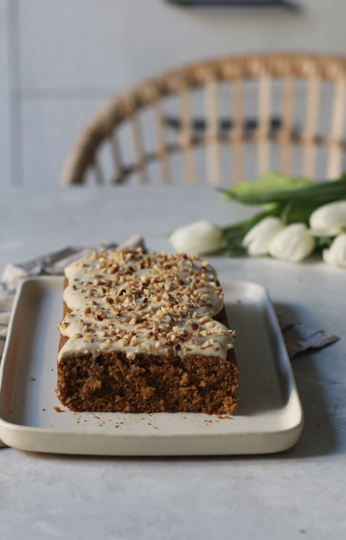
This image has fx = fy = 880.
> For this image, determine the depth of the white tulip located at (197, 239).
about 77.5 centimeters
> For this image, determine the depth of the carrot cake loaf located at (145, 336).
about 54.3 centimeters
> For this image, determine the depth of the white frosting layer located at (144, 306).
about 58.1 centimeters
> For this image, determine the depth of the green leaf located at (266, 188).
about 84.9 centimeters
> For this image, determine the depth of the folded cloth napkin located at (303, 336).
about 63.4 centimeters
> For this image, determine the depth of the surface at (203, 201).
about 93.0 centimeters
